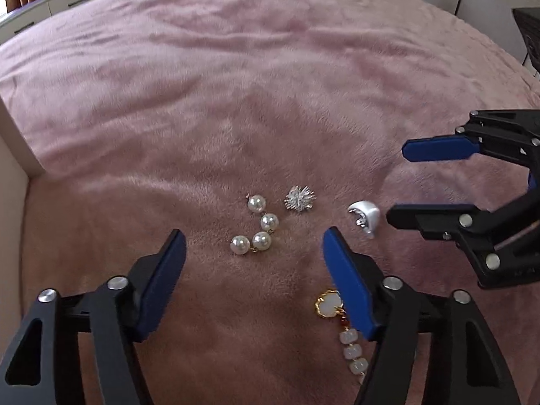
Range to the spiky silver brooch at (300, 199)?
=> It's about 17.1 centimeters away.
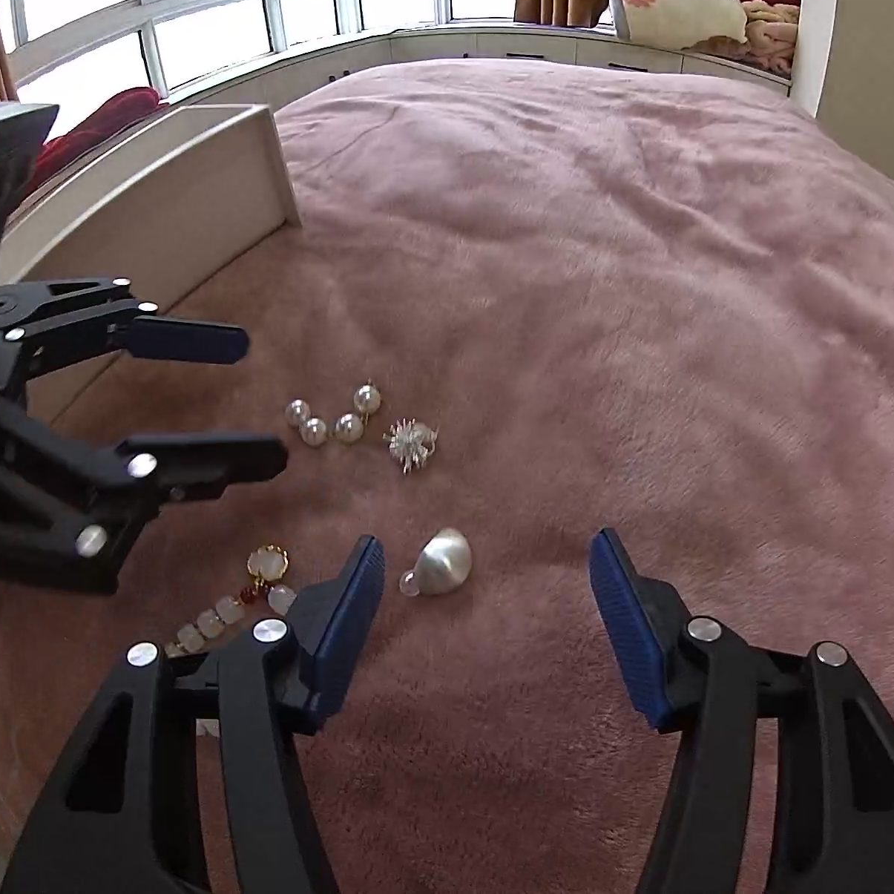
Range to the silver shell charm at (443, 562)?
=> It's about 14.3 centimeters away.
